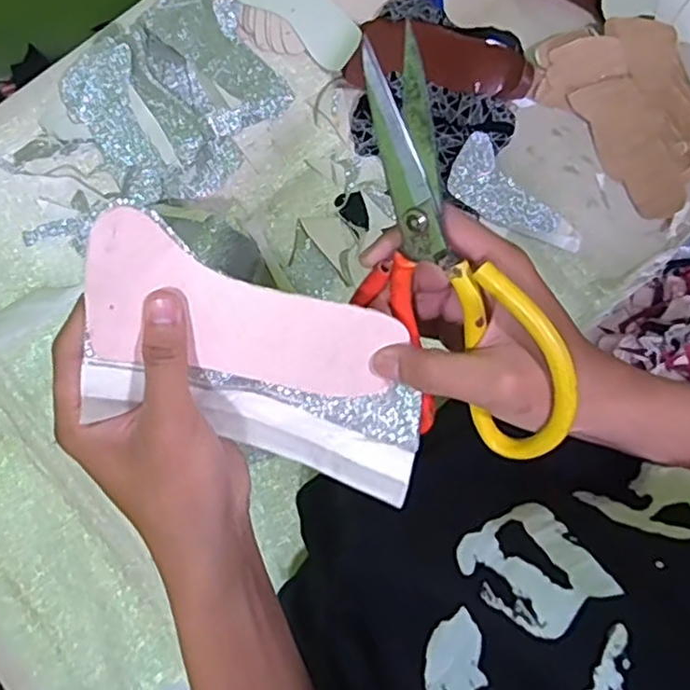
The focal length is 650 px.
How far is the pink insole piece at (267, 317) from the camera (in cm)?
31.3
